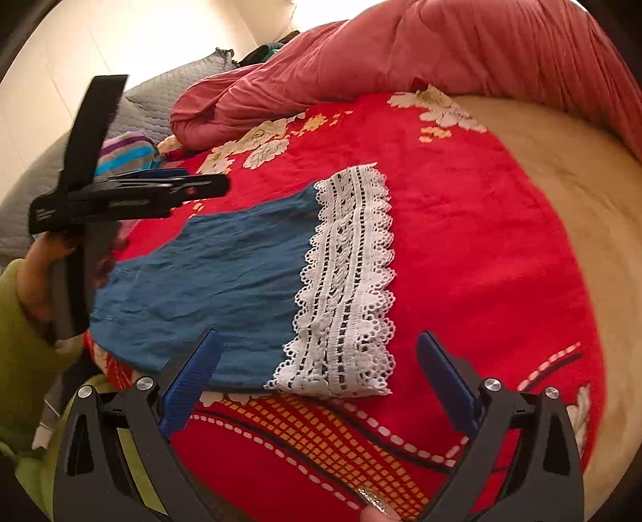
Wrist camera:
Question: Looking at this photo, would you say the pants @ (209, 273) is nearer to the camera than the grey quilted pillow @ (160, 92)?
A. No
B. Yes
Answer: B.

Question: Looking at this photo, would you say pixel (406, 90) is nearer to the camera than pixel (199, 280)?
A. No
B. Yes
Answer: A.

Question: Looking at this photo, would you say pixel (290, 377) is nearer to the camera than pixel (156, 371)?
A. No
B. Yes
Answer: B.

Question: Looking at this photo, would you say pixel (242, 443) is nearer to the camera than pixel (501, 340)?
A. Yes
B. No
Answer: B.

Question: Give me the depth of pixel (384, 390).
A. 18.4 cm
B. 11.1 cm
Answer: B.

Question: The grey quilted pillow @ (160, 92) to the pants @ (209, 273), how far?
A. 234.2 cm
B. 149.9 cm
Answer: B.

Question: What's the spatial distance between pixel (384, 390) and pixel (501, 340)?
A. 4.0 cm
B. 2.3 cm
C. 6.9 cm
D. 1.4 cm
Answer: C.

